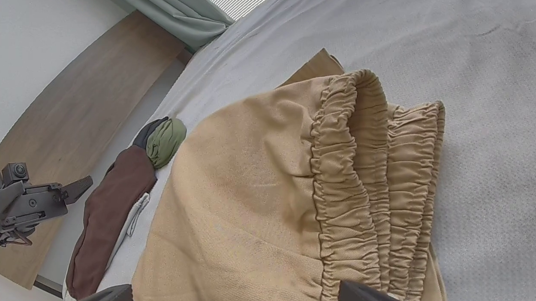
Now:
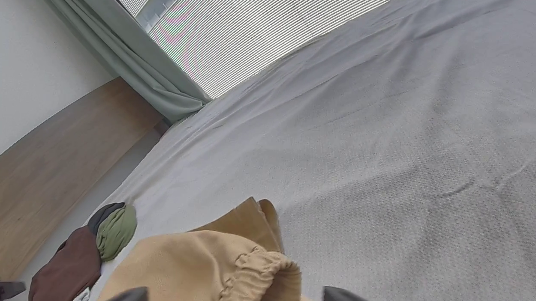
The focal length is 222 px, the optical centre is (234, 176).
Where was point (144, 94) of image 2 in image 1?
[164, 23]
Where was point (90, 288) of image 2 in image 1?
[148, 192]
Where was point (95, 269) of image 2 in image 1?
[150, 175]
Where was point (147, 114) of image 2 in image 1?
[169, 44]
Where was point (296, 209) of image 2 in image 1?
[361, 61]
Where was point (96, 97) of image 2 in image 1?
[115, 34]
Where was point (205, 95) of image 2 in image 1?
[227, 18]
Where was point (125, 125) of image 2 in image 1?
[149, 57]
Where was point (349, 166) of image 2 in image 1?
[400, 28]
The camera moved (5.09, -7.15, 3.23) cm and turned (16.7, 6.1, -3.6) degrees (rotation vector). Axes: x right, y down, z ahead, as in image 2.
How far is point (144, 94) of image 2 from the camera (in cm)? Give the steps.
Same point in image 1: (164, 23)
Lens distortion: too large to triangulate
Estimated depth ≈ 117.8 cm
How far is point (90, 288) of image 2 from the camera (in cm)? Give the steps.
Same point in image 1: (148, 192)
Lens distortion: too large to triangulate
Estimated depth ≈ 34.6 cm
